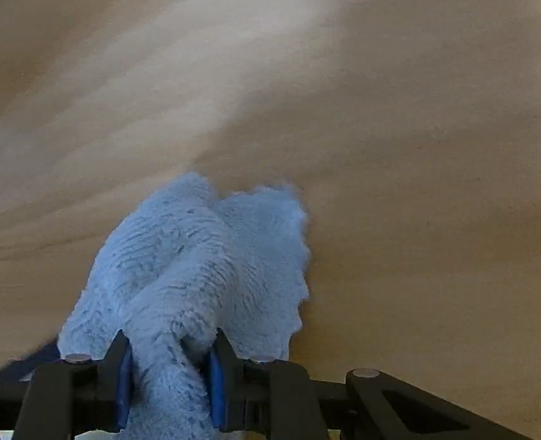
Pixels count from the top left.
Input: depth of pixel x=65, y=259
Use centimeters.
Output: 27.9 centimeters
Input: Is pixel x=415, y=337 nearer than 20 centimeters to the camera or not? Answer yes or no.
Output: yes
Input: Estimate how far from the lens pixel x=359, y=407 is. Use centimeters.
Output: 8.2 centimeters
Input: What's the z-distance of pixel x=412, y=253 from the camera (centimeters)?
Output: 16.2 centimeters
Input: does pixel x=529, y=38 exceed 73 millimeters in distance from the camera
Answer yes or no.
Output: yes
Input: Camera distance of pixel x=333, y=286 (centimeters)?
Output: 17.6 centimeters
